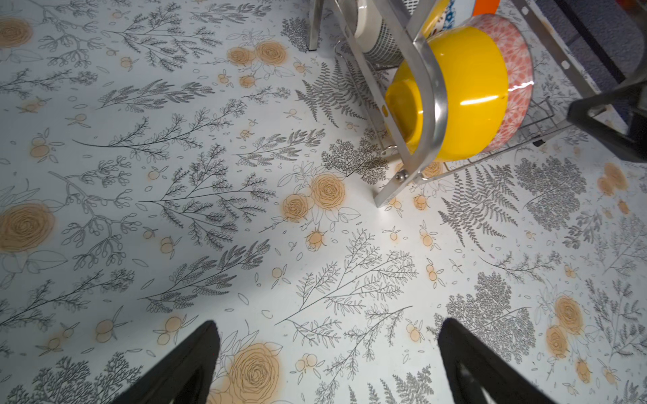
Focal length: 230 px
depth from camera for the yellow bowl at pixel (x=462, y=94)
Use inches.

6.8 in

Is point (x=123, y=235) or is point (x=550, y=17) the farther one from the camera?

point (x=550, y=17)

Point (x=534, y=187) is how far from the camera? Use inches.

13.3 in

